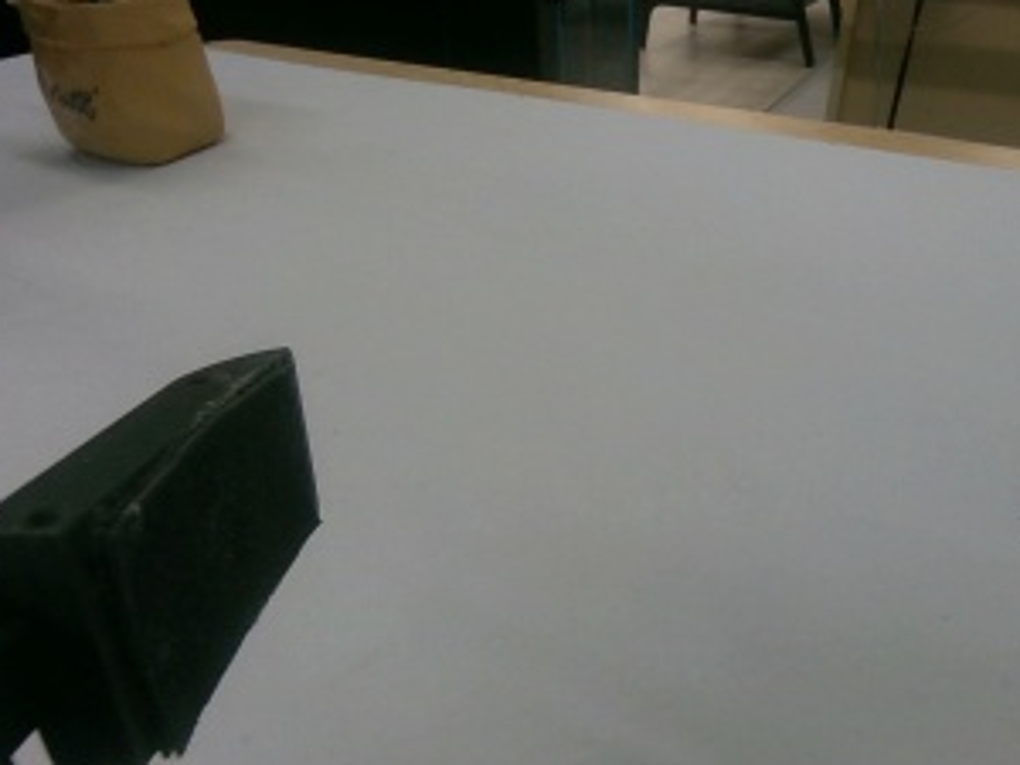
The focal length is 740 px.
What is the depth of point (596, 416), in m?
0.22
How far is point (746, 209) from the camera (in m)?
0.34
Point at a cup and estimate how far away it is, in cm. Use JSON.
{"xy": [127, 79], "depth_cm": 35.8}
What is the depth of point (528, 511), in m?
0.19
